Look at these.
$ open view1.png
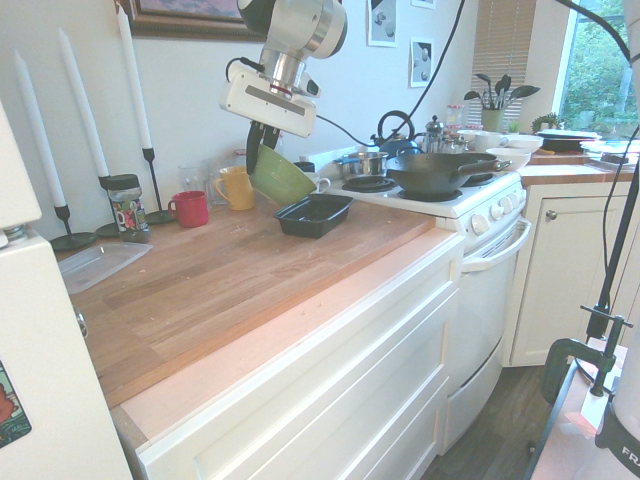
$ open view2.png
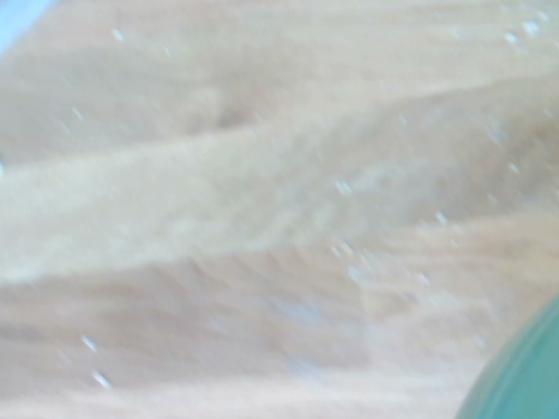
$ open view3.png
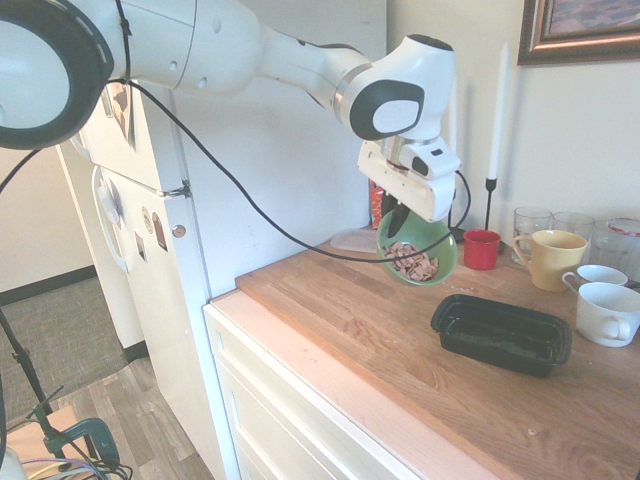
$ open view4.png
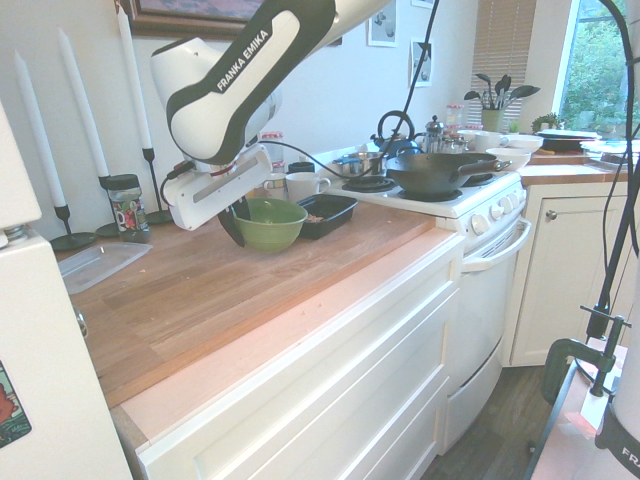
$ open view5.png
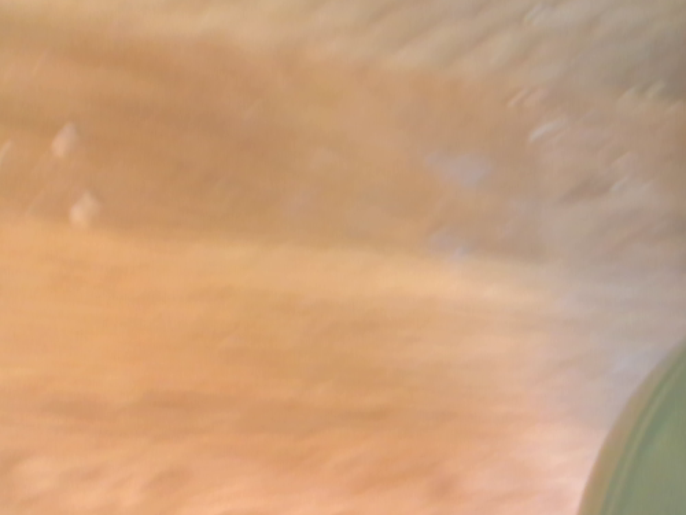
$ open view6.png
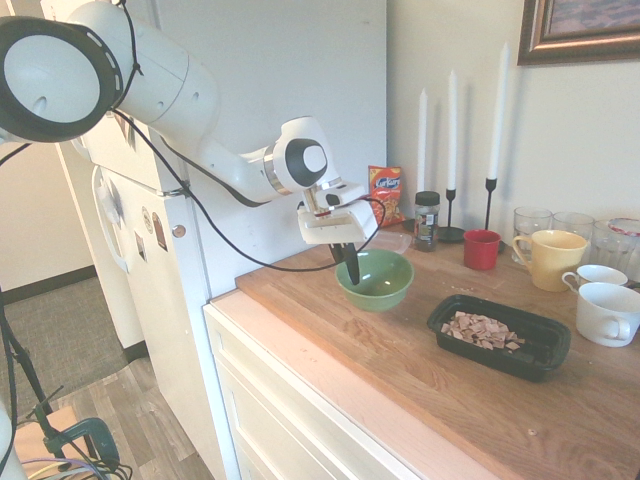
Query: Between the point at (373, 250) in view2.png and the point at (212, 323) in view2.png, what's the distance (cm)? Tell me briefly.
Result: Around 7.0 cm.
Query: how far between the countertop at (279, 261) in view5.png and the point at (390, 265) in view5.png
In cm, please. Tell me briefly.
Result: It's about 2.7 cm.
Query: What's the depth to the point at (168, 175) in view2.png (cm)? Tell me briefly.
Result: Roughly 34.7 cm from the viewpoint.
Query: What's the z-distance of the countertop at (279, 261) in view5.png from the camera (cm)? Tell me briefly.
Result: About 18.8 cm from the camera.
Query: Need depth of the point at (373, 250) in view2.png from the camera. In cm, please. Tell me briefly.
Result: Looks like 32.5 cm.
